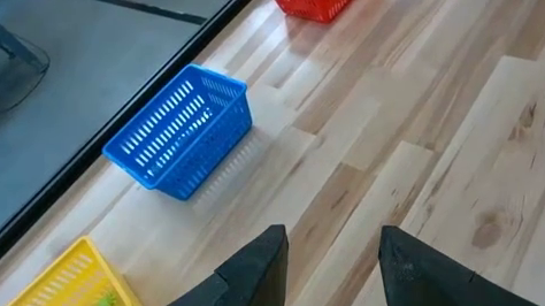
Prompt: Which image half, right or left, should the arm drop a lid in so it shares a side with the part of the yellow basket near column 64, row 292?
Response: left

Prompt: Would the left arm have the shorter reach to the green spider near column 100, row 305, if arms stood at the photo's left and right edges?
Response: yes

